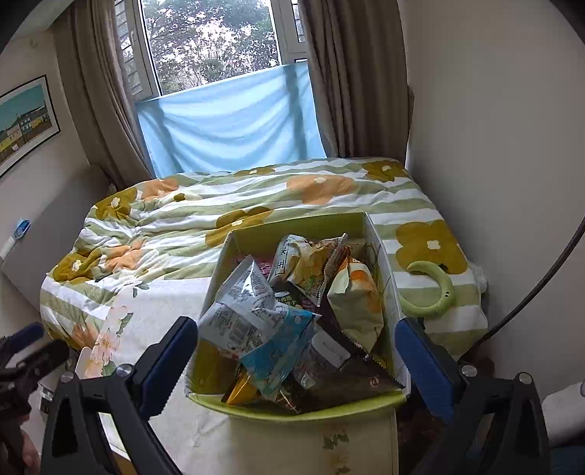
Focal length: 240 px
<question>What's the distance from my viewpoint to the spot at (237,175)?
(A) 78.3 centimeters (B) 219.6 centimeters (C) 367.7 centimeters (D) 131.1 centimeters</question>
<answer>(D) 131.1 centimeters</answer>
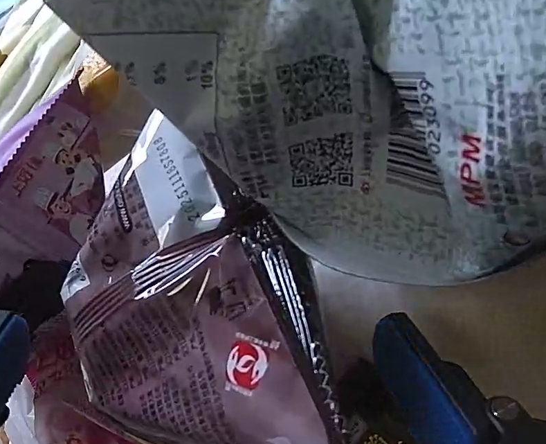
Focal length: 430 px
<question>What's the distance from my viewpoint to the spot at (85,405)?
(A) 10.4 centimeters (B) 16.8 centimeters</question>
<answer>(B) 16.8 centimeters</answer>
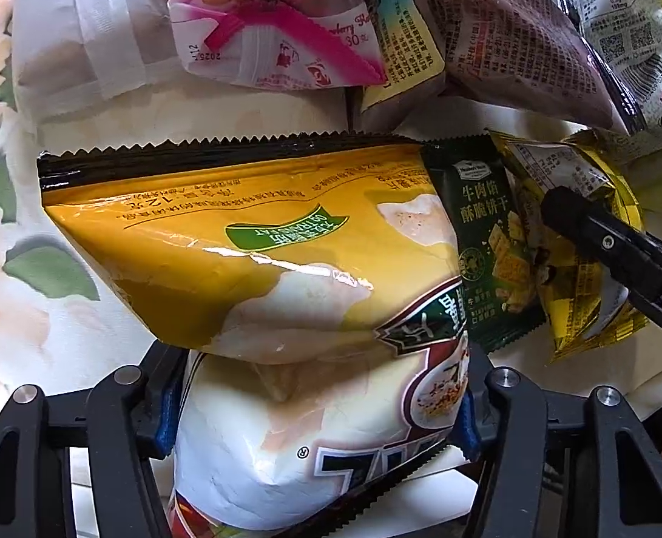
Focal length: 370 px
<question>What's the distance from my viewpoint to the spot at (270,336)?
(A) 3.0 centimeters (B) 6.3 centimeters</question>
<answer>(B) 6.3 centimeters</answer>
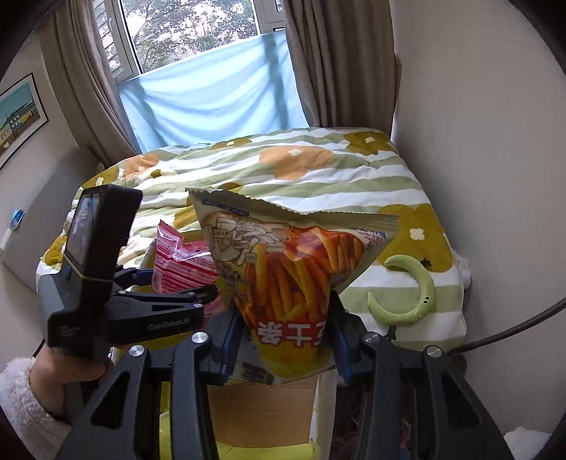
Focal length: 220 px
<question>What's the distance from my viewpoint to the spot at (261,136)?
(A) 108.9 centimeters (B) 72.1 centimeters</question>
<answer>(A) 108.9 centimeters</answer>
